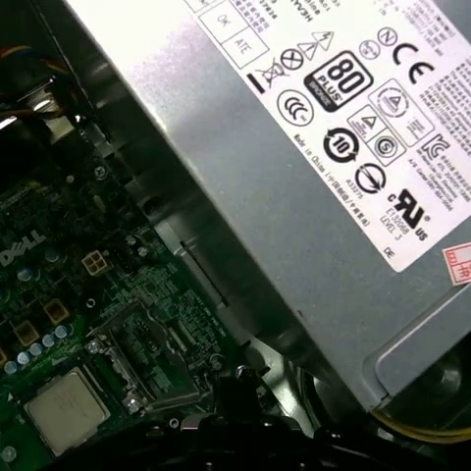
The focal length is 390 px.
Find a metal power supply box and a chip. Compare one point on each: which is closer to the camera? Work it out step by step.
Metal power supply box: at (348, 132), depth ≈ 7.4 cm
Chip: at (68, 412), depth ≈ 19.2 cm
Depths: 7.4 < 19.2
Closer to the camera: metal power supply box
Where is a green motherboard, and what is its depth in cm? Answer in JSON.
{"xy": [57, 331], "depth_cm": 19.4}
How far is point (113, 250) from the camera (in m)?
0.209
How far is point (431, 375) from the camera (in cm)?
22.0
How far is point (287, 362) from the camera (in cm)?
21.5
